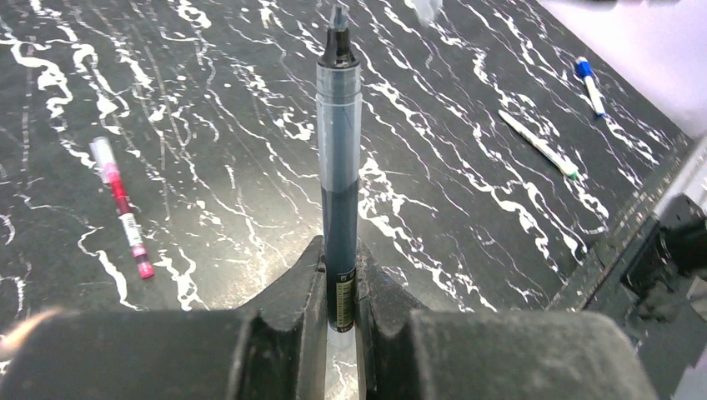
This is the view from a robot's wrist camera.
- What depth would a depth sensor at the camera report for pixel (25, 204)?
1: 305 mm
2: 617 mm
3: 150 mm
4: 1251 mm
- 1: 305 mm
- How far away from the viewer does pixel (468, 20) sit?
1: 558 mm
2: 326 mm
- 1: 558 mm
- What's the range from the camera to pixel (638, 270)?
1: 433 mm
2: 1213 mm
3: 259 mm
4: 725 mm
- 1: 433 mm
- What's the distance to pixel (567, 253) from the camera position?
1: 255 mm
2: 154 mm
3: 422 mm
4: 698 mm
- 3: 422 mm
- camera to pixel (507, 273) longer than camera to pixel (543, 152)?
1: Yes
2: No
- 2: No
